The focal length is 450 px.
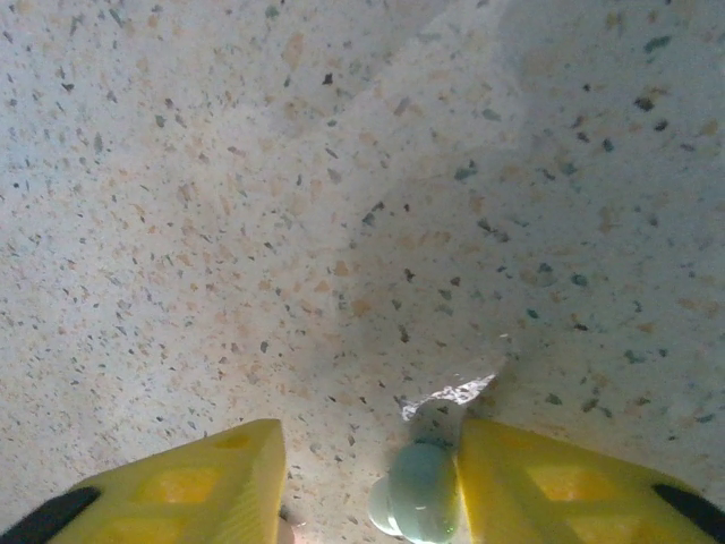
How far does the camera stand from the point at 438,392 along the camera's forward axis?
89mm

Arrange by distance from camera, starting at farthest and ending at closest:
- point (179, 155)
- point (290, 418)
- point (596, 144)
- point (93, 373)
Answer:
point (93, 373), point (290, 418), point (179, 155), point (596, 144)

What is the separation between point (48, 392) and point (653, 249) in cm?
19.4

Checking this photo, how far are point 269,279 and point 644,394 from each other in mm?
72

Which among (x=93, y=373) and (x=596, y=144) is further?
(x=93, y=373)

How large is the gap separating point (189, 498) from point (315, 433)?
4.2cm

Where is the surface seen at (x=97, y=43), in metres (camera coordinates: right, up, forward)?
(-0.053, 0.046, 0.087)

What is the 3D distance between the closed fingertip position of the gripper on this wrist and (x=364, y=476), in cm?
2.3

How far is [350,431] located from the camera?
105 mm

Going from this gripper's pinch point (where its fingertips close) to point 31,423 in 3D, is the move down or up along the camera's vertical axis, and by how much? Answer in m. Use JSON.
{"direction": "down", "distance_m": 0.026}

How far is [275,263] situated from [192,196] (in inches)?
0.91

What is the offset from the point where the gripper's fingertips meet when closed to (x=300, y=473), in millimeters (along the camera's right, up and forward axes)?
(-19, -19, 27)

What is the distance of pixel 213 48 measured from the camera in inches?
3.03

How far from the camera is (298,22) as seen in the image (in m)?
0.069

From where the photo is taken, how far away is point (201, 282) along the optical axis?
0.340 ft

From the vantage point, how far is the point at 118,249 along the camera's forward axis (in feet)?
0.364

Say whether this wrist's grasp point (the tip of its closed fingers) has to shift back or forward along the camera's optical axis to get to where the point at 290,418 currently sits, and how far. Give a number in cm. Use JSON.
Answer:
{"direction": "forward", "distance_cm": 1.9}

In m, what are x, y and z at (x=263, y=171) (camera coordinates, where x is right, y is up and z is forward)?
(-0.019, 0.020, 0.084)

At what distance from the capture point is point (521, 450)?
0.073m

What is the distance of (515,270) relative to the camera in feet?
0.237

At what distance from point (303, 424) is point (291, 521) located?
4.4 centimetres

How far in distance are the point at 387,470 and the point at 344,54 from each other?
0.292 ft

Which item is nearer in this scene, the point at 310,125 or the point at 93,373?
the point at 310,125

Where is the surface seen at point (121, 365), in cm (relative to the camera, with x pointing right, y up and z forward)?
(-7.4, -2.7, 13.4)

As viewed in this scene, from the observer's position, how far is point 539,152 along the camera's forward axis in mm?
63

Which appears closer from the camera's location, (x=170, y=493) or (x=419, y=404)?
(x=170, y=493)

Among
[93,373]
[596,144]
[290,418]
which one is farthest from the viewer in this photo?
[93,373]
